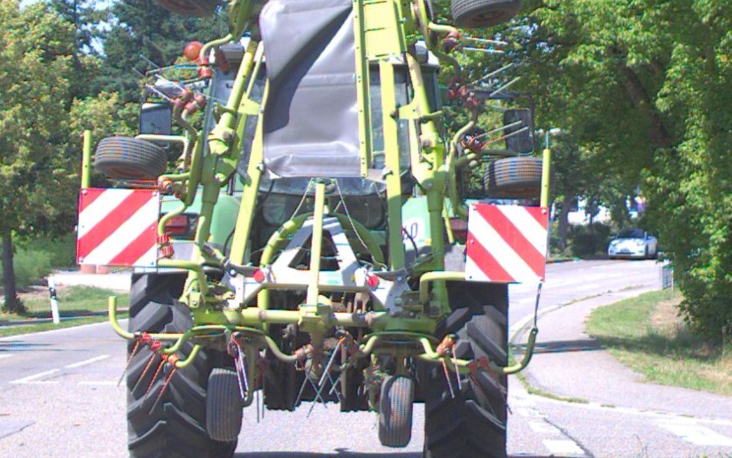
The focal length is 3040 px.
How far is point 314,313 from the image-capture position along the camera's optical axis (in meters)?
16.5

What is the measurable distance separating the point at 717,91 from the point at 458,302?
2767 centimetres

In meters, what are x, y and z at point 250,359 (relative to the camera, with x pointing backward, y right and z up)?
(-16.08, -0.61, -0.68)

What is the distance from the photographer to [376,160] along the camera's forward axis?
1584cm

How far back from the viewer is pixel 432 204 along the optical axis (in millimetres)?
18169

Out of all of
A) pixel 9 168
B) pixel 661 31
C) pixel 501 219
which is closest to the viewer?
pixel 501 219

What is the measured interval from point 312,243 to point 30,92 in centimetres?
5854

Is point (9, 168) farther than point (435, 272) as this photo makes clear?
Yes

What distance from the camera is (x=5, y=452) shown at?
22329mm

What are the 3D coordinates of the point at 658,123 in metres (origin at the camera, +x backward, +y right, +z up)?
(-49.33, 4.75, 1.71)

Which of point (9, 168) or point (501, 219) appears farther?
point (9, 168)

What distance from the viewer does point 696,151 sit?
49265mm

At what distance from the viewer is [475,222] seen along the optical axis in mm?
17431

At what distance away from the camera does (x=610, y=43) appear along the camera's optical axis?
47.6 metres

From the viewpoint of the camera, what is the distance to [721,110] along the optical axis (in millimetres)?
43962

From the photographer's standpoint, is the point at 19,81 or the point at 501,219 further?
the point at 19,81

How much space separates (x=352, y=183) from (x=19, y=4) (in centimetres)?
5921

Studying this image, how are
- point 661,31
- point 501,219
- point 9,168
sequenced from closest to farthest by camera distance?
point 501,219
point 661,31
point 9,168

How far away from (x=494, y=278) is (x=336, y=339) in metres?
1.60

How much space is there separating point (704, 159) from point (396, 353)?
1171 inches

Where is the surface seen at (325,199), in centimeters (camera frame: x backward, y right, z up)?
(-1830, -24, 17)

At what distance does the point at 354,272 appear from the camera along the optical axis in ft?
53.9

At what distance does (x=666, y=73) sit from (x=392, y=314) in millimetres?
31338
